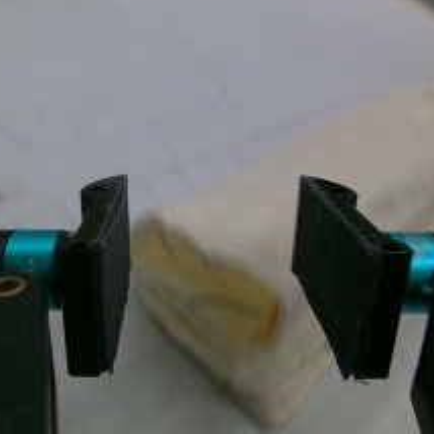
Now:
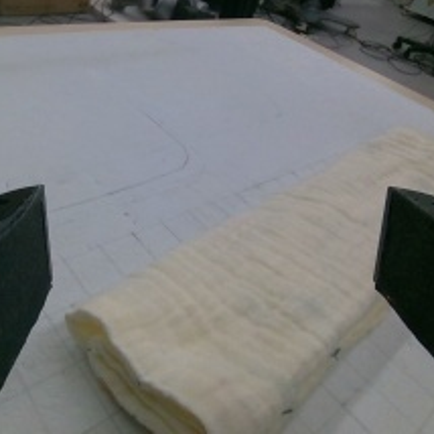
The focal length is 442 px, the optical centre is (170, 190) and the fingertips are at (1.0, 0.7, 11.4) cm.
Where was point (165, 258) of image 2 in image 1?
[206, 192]
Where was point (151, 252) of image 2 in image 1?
[191, 184]
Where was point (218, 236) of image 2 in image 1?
[258, 172]
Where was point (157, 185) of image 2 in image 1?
[194, 116]
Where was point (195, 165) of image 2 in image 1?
[233, 97]
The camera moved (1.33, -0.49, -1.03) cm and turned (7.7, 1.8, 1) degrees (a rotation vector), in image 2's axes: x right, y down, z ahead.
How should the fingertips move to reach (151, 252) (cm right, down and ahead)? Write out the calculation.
In image 1: (191, 184)
Lens distortion: small
Without the rotation = (191, 184) rotated by (-7.7, -1.8, -1) degrees = (178, 243)
Shift in x = 178 - 151 = 27 px
Pixels from centre = 178 - 170 = 8 px
Depth = (focal length * move right - pixels from centre * move ahead) / shift = (442 * 1.33 - 8 * (-1.03)) / 27 = (587.86 - (-8.24)) / 27 = 596.1 / 27 = 22.1 cm
Right of the camera = (x - centre x) * depth / focal length = (151 - 170) * 22.1 / 442 = -1.0 cm
Down from the camera = (y - centre y) * depth / focal length = (252 - 190) * 22.1 / 442 = 3.1 cm
Offset = (right, down, depth) - fingertips = (-1.0, 3.1, 22.1) - (1.0, 0.7, 11.4) = (-2.0, 2.4, 10.7) cm
Between the fingers? no
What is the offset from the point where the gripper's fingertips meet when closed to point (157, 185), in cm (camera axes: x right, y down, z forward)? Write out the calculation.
In image 1: (194, 116)
Lens distortion: small
Without the rotation = (194, 116) rotated by (-7.7, -1.8, -1) degrees = (179, 176)
Shift in x = 179 - 157 = 22 px
Pixels from centre = 179 - 170 = 9 px
Depth = (focal length * move right - pixels from centre * move ahead) / shift = (442 * 1.33 - 9 * (-1.03)) / 22 = (587.86 - (-9.27)) / 22 = 597.13 / 22 = 27.1 cm
Right of the camera = (x - centre x) * depth / focal length = (157 - 170) * 27.1 / 442 = -0.8 cm
Down from the camera = (y - centre y) * depth / focal length = (185 - 190) * 27.1 / 442 = -0.3 cm
Offset = (right, down, depth) - fingertips = (-0.8, -0.3, 27.1) - (1.0, 0.7, 11.4) = (-1.8, -1.0, 15.7) cm
Between the fingers? no
